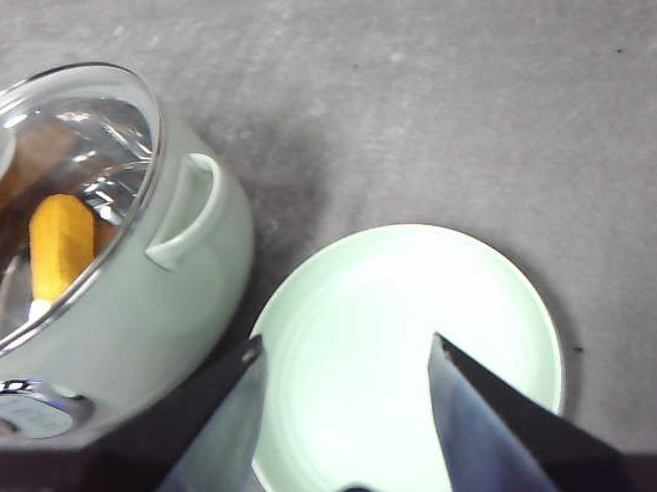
Prompt: The plate at x=495, y=305 from the steamer at x=185, y=269, distance, in cm?
Response: That's roughly 19.5 centimeters.

Prompt: The yellow-orange corn at x=58, y=244 from point x=523, y=96, distance, in cm?
Response: That's roughly 36.9 centimeters.

Prompt: Point x=553, y=196 from point x=108, y=134, distance, in cm?
Response: That's roughly 33.8 centimeters.

